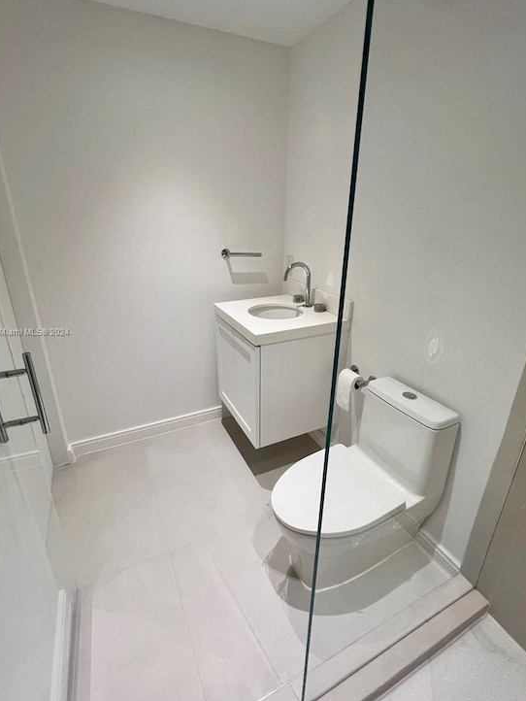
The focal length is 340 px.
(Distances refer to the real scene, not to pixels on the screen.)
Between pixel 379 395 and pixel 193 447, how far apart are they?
126 cm

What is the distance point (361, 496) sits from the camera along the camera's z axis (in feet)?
4.19

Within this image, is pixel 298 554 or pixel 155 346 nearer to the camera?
pixel 298 554

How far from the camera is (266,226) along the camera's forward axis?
2053mm

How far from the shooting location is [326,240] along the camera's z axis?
1.79 meters

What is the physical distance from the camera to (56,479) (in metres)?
1.90

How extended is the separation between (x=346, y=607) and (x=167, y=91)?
2338 mm

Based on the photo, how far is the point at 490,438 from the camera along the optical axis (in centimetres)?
120

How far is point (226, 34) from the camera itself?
1582 mm

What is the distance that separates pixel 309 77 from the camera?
1.66m

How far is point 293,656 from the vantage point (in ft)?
3.88

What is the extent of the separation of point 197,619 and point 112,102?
220 cm

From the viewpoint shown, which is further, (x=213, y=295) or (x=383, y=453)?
(x=213, y=295)

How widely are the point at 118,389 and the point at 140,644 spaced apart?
3.94 feet

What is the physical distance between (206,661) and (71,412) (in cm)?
136

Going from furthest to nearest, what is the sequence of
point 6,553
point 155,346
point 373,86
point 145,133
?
point 155,346
point 145,133
point 373,86
point 6,553

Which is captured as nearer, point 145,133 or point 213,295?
point 145,133

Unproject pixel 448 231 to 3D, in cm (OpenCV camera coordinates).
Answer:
(64, -42, 117)

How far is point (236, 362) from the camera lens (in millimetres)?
1850

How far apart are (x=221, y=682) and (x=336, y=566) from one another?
493mm

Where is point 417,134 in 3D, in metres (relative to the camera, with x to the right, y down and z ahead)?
(0.55, -0.77, 1.17)

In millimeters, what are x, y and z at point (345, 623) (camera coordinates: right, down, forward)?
(283, 938, 1233)

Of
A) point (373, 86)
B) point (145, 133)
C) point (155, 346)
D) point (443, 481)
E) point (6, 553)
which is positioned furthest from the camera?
point (155, 346)
